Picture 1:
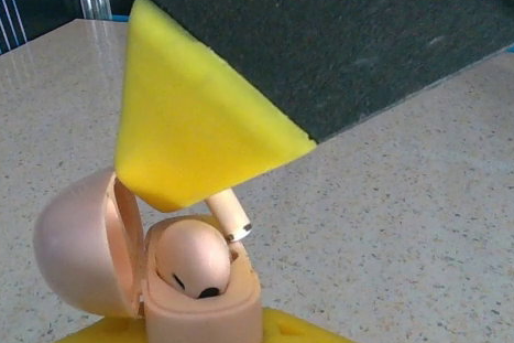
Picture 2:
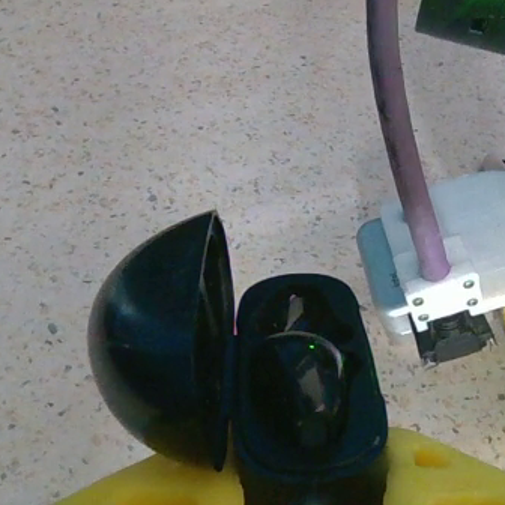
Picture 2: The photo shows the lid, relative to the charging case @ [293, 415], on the left.
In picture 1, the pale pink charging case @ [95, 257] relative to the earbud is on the left.
